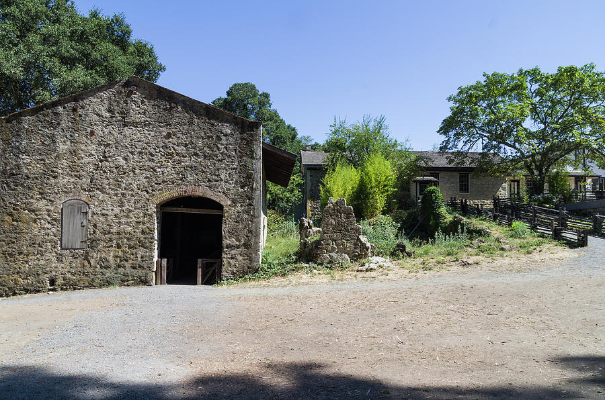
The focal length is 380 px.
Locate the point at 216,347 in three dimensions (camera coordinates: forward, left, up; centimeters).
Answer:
(573, 130, -223)

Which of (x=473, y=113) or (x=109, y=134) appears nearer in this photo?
(x=109, y=134)

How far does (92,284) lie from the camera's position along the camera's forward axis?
1144 cm

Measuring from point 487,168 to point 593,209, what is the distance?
629 cm

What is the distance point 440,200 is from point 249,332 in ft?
54.5

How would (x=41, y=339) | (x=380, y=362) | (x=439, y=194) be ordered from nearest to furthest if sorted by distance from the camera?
(x=380, y=362) < (x=41, y=339) < (x=439, y=194)

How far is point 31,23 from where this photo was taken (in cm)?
2028

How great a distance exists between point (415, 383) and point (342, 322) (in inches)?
111

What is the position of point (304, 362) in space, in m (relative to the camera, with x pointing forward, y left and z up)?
(5.10, -0.03, -2.18)

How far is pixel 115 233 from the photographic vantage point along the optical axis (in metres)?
11.5

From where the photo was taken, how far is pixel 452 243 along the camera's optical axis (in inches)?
598

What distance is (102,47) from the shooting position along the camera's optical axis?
22359 millimetres

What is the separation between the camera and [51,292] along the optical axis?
11.3 m

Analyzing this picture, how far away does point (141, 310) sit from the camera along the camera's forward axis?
322 inches

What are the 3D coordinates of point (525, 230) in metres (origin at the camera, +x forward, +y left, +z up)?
(16.28, -9.56, -1.31)

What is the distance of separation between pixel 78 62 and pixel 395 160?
68.2 feet

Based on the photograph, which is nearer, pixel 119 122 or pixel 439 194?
pixel 119 122

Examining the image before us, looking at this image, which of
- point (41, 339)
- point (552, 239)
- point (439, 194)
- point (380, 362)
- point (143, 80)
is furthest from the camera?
point (439, 194)

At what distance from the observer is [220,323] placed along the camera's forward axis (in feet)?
23.1

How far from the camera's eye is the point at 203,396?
3916 mm

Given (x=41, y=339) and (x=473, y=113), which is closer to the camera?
(x=41, y=339)

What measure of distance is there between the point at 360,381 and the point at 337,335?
2.00 m

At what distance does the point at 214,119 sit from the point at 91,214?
4.72 m
